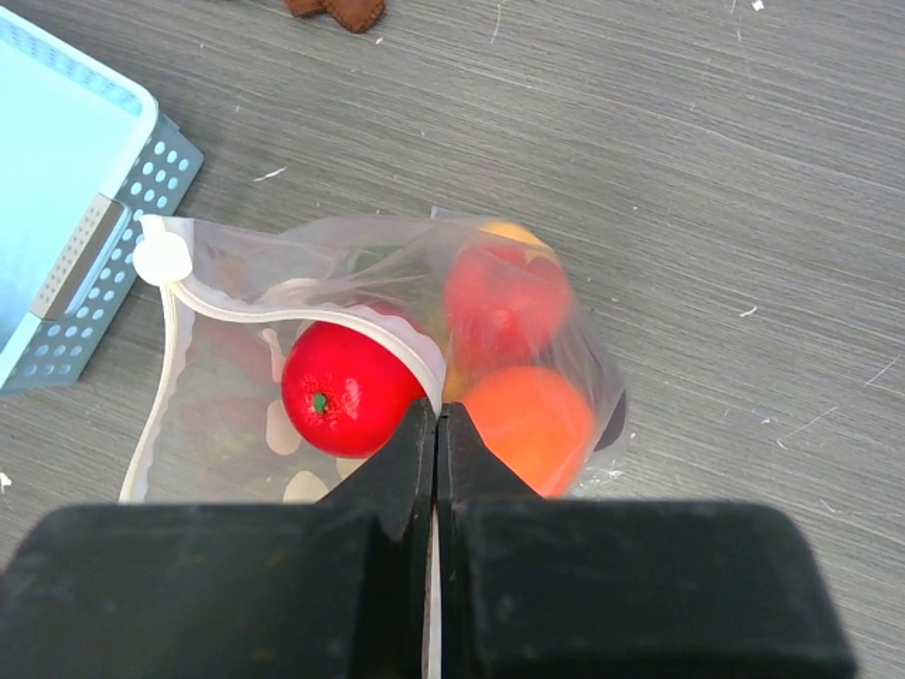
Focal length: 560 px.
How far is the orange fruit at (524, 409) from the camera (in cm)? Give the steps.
Real span ≈ 5.8 cm
Edges: (490, 375), (581, 466)
Span in pixels = sqrt((581 - 490)^2 + (466 - 375)^2) = 129 px
Distance = focal length * real span / span in pixels = 560 * 5.8 / 129 = 25.2 cm
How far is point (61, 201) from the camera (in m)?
0.40
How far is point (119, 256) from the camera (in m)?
0.36
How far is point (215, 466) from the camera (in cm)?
23.0
